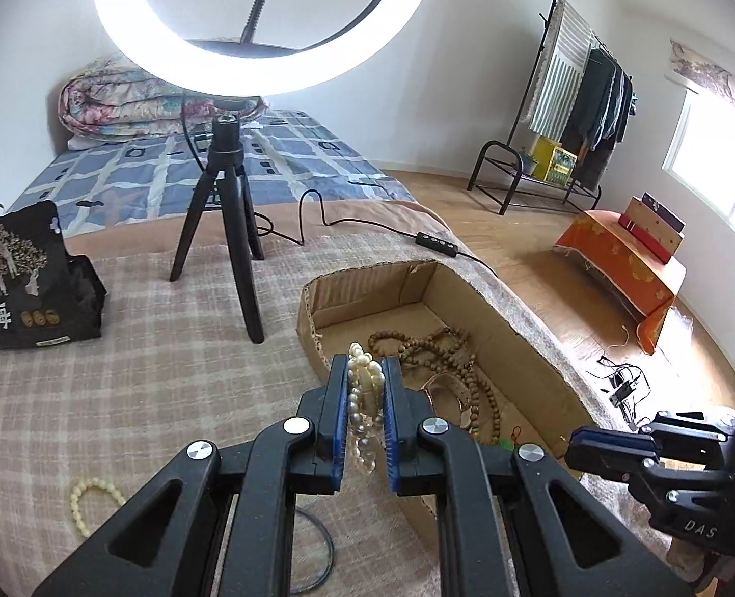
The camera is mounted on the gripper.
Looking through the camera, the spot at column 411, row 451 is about 72 mm away.
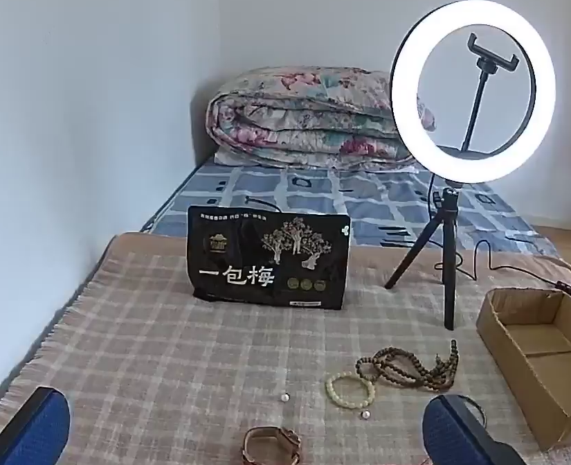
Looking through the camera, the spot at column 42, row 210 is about 543 mm away.
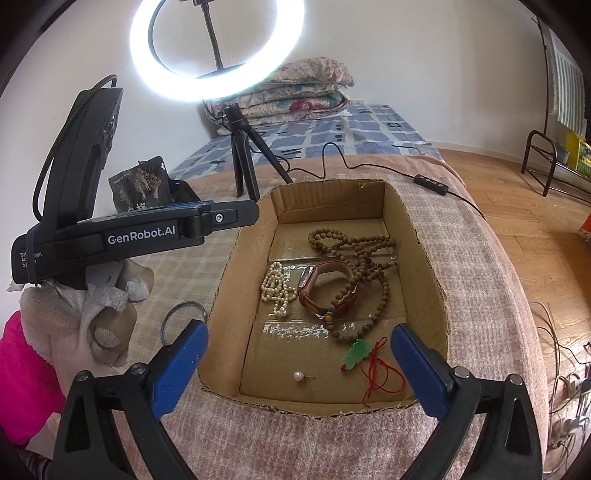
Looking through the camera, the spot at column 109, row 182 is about 401 mm away.
